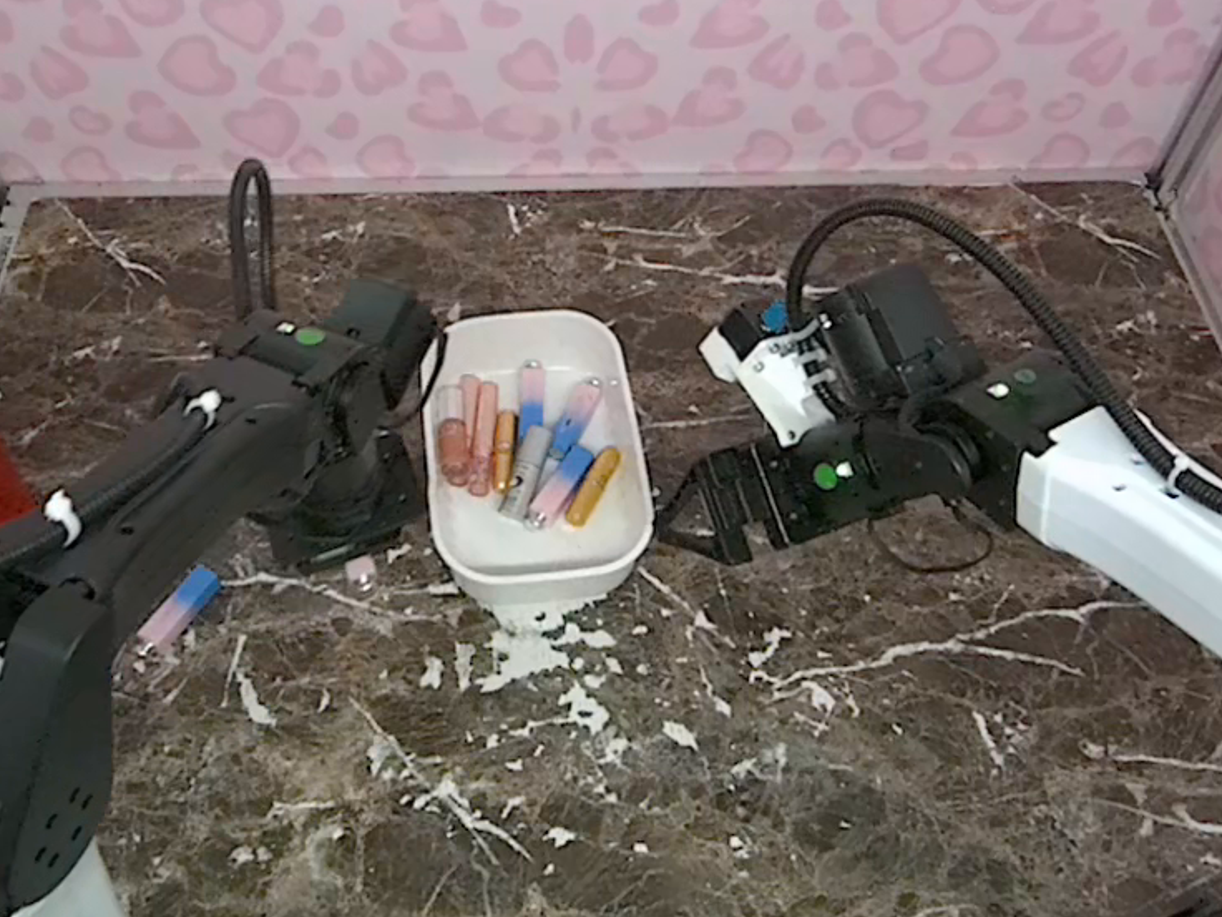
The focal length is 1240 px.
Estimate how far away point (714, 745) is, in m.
0.88
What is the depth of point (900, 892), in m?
0.82
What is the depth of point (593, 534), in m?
0.99
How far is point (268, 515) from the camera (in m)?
0.80
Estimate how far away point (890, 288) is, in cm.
66.9
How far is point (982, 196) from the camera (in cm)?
123.0
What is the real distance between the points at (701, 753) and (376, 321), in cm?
40.3
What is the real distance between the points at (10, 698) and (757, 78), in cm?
91.1
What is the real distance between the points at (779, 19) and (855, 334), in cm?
52.7
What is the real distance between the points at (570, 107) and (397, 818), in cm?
66.4
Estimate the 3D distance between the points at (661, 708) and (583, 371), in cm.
29.4
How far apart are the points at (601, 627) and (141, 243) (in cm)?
58.2
